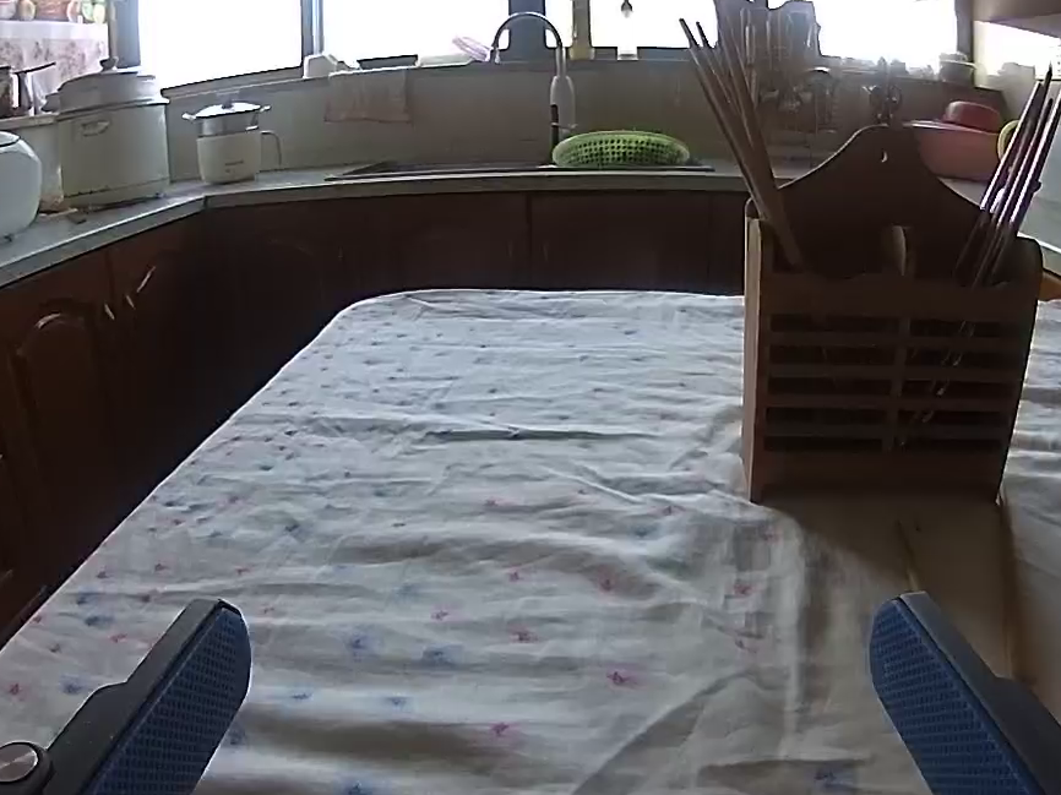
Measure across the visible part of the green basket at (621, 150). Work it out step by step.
Actual span ≈ 28.9 cm
Opposite edges: (553, 150), (689, 150)
Span in pixels = 689 − 553 = 136 px
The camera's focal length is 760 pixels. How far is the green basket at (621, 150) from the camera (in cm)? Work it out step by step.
Depth = focal length × actual span ÷ span in pixels = 760 × 28.9 ÷ 136 = 161.5 cm
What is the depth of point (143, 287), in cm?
126.7
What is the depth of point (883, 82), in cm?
161.5
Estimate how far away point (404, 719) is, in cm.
23.3
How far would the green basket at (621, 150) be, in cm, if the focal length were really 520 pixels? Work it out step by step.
Depth = focal length × actual span ÷ span in pixels = 520 × 28.9 ÷ 136 = 110.5 cm
